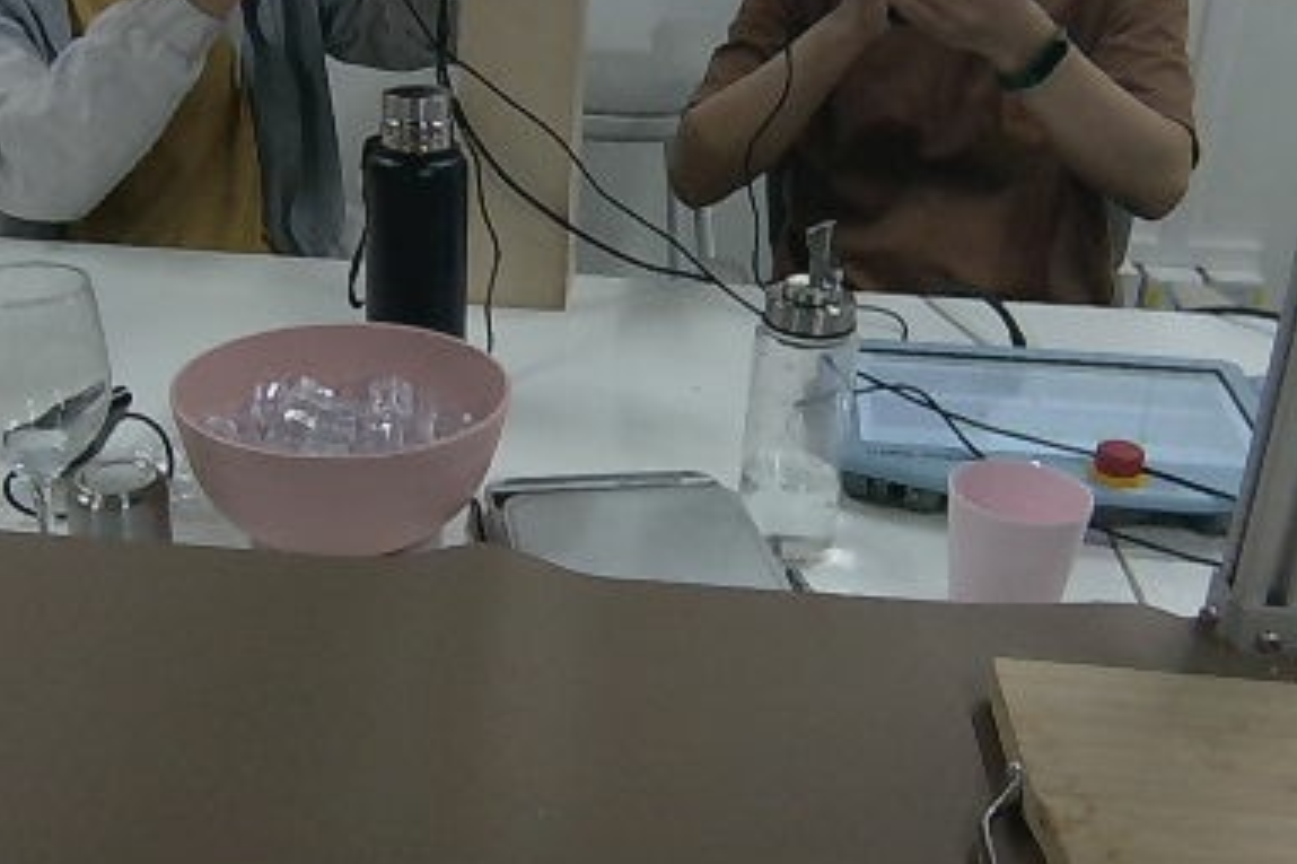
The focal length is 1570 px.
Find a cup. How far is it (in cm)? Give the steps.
Location: (1017, 516)
Opposite edges: (949, 530), (1081, 530)
Size in the image = 1081 − 949 = 132 px
Real size ≈ 6.6 cm
Depth = focal length × real size ÷ size in the image = 1570 × 6.6 ÷ 132 = 78.5 cm
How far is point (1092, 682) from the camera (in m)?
0.610
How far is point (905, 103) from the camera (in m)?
1.592
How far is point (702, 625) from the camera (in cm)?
66.8
